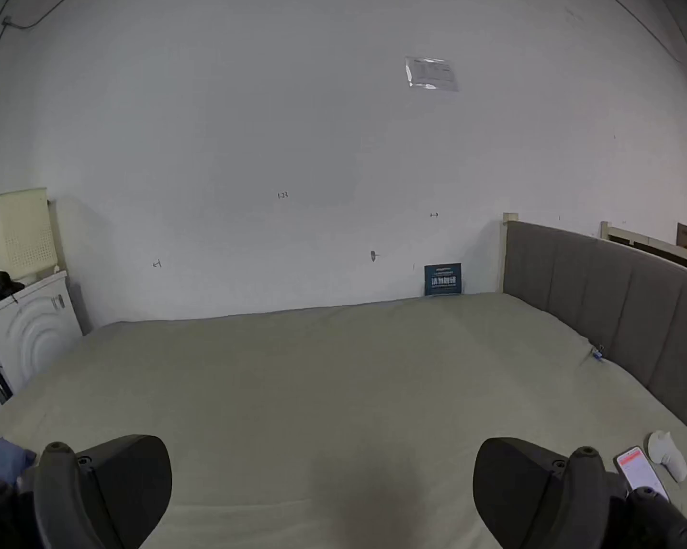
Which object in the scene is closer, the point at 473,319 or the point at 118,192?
the point at 473,319

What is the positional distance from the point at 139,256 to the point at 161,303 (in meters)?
0.258

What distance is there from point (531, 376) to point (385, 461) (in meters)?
0.398

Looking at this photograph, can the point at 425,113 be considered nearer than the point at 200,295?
Yes

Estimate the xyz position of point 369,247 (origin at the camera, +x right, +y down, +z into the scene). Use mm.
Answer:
(108, -110, 1113)

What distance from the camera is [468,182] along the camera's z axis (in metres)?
1.066

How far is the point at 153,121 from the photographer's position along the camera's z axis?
0.900 meters

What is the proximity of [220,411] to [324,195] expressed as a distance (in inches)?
33.19

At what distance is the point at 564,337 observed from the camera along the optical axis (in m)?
0.594

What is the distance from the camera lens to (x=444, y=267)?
1.146m

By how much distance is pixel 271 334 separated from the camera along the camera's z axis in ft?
2.857

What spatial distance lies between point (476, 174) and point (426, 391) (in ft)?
3.132

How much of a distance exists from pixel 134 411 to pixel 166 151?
1026 millimetres

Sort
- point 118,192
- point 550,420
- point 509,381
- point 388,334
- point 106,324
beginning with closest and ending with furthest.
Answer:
point 550,420, point 509,381, point 388,334, point 118,192, point 106,324

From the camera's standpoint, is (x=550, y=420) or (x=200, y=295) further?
(x=200, y=295)

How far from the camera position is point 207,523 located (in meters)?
0.243

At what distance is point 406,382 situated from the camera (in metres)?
0.569

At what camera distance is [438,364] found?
0.622 metres

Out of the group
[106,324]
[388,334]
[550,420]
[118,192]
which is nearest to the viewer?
[550,420]

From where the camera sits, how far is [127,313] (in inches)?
43.65

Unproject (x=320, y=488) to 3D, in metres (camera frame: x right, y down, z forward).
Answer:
(-0.031, 0.323, 0.324)

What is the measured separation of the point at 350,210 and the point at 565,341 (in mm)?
877

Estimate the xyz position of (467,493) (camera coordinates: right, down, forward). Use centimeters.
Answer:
(19.1, 31.5, 28.5)
